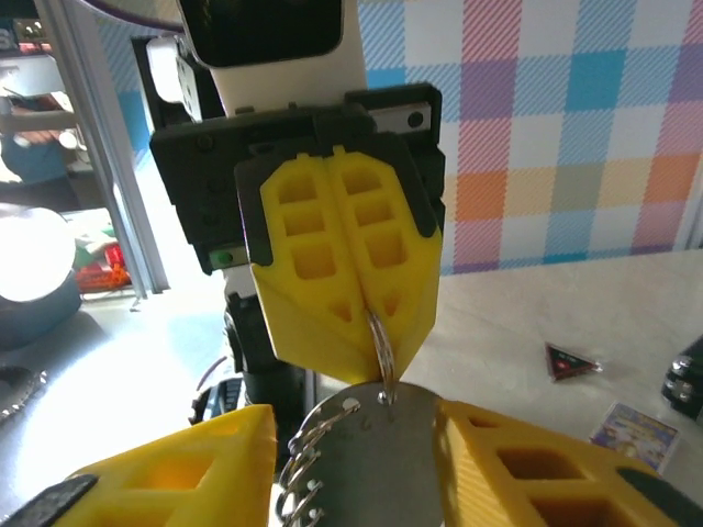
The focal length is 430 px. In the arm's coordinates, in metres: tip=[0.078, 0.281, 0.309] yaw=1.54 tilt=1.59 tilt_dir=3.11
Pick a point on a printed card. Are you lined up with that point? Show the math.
Printed card: at (637, 429)
Going straight down, the gripper lands at: (354, 440)
Error right in the picture ~ 0.265 m
Error up in the picture ~ 0.238 m
Picture right, in the arm's axes = (cos(yaw), sin(yaw)) = (cos(1.54), sin(1.54)) = (0.031, 1.000)
Picture up, in the arm's axes = (-sin(yaw), cos(yaw)) = (-1.000, 0.031)
Move = error right * picture right + error up * picture up = 0.265 * (0.031, 1.000) + 0.238 * (-1.000, 0.031) = (-0.230, 0.272) m
New position = tip + move = (0.078, 0.281) + (-0.230, 0.272) = (-0.152, 0.553) m
Distance to move = sqrt((-0.230)**2 + 0.272**2) = 0.356 m
Lined up (within 0.02 m)? 0.356 >= 0.02, so no
